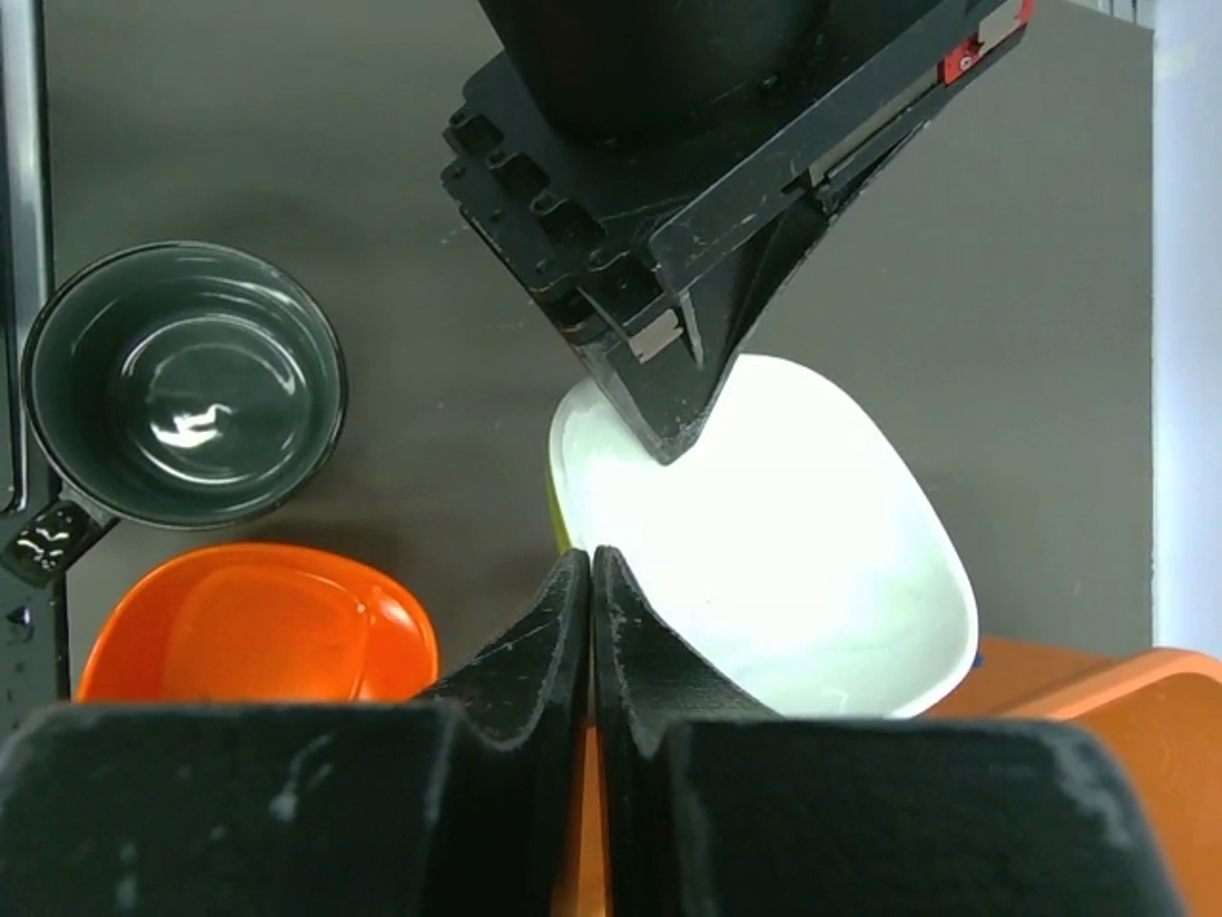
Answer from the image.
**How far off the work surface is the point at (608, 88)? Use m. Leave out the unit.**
0.242

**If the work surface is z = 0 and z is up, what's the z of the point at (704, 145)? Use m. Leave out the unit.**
0.243

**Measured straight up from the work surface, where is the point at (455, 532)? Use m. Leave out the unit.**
0.000

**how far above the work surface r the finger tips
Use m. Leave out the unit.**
0.212

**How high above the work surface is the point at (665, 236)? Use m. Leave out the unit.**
0.244

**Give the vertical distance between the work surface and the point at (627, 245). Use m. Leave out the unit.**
0.239

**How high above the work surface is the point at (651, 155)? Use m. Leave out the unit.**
0.236

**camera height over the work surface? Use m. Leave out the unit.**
0.349

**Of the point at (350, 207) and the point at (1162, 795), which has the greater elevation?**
point at (1162, 795)

